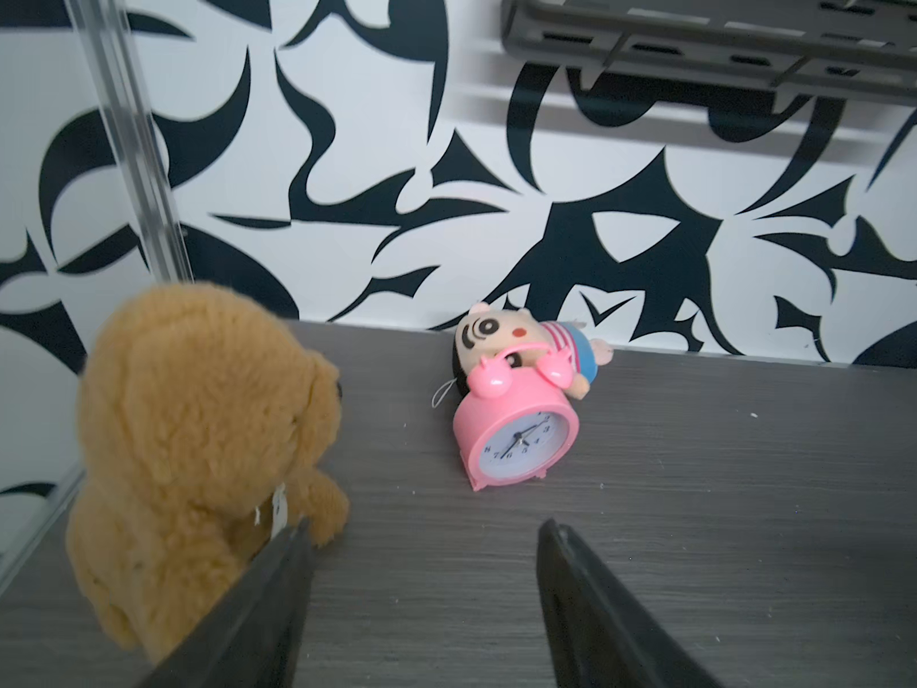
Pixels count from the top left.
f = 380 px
**Sweeping the pink alarm clock closer to the brown teddy bear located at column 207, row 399: fingers go on which side of the pink alarm clock, right or left, in the camera view?**
right

**Suppose a coordinate system puts the brown teddy bear at a higher x than the pink alarm clock. Toward which image side, right or left, does x increase?**
left

**If the camera may only move in a straight line, which of the brown teddy bear or the pink alarm clock is the longer trip to bump?**
the pink alarm clock

